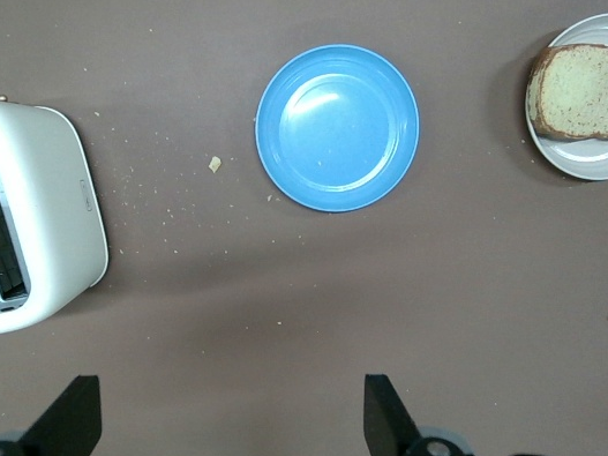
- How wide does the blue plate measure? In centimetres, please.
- 20 centimeters
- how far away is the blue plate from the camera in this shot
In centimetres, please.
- 55 centimeters
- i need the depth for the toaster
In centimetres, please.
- 40 centimeters
